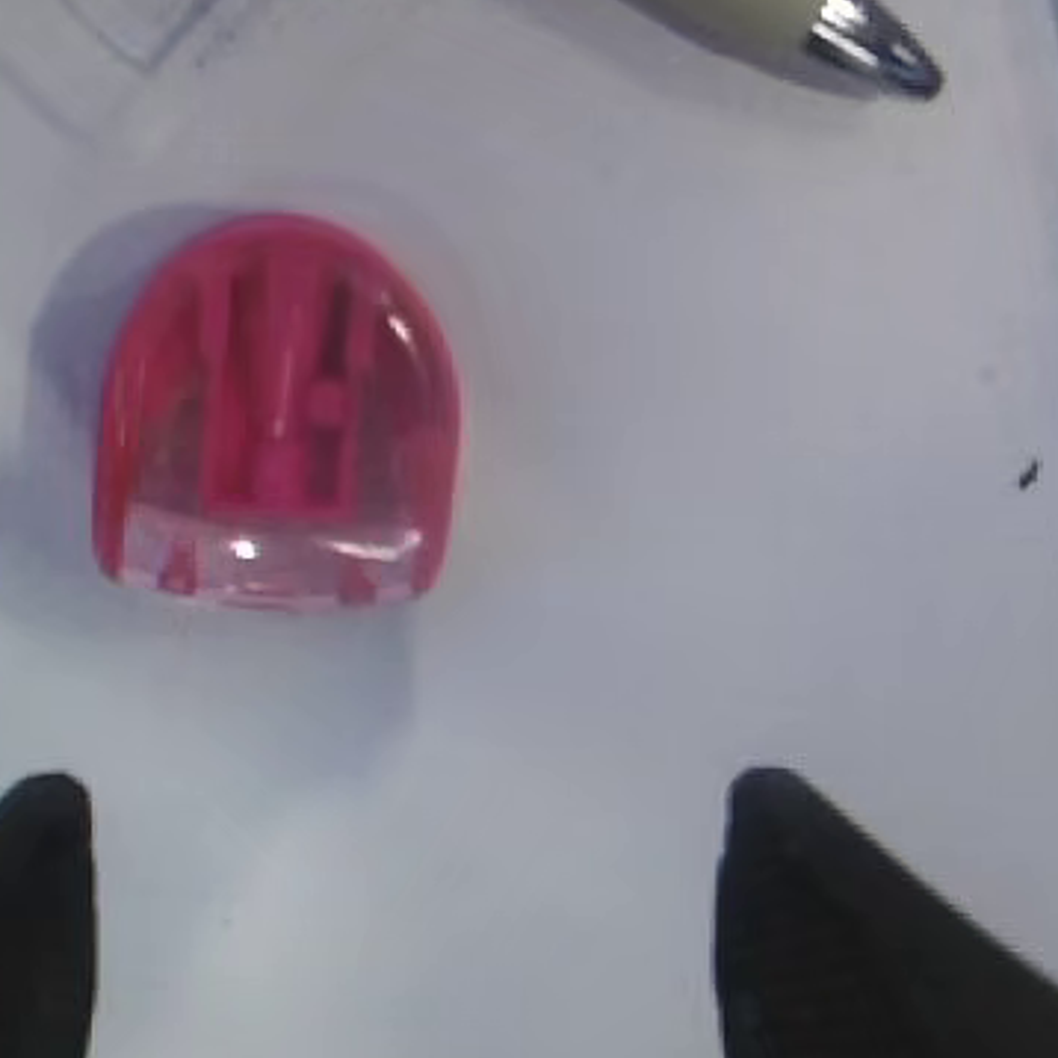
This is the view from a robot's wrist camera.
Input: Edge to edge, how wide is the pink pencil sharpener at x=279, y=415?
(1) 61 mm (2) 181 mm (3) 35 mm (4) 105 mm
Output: 3
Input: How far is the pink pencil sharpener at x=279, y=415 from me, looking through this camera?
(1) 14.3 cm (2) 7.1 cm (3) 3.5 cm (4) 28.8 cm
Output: 1
